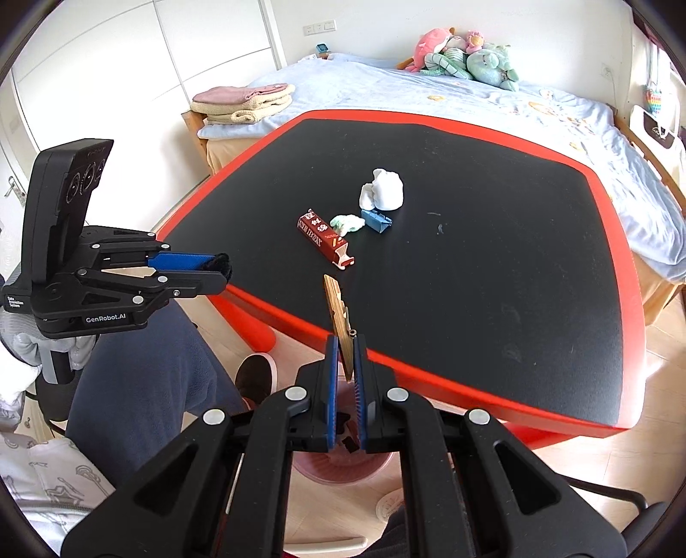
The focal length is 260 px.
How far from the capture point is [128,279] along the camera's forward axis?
0.405ft

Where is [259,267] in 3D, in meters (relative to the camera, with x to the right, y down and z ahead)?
(-0.092, -0.012, 0.283)

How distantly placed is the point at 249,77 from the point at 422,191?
1.818m

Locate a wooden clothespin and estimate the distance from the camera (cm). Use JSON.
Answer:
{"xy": [340, 326], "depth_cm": 12.5}

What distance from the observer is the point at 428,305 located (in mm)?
225

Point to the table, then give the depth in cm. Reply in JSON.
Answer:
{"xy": [493, 275], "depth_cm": 23.1}

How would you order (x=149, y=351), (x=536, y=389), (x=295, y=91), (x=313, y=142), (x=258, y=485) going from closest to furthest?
(x=258, y=485)
(x=536, y=389)
(x=149, y=351)
(x=313, y=142)
(x=295, y=91)

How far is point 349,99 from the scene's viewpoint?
2.645ft

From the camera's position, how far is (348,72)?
3.278 ft

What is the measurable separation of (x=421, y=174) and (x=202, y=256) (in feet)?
0.995

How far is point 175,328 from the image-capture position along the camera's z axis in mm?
286

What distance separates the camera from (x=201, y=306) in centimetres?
88.2

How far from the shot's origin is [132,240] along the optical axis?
6.45 inches

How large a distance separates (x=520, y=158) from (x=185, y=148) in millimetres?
1616

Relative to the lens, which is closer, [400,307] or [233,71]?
[400,307]

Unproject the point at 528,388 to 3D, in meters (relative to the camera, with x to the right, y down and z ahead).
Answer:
(0.150, 0.089, 0.162)

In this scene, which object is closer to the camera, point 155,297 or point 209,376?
point 155,297

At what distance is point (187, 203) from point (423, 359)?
1.501ft

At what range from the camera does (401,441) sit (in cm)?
6.6
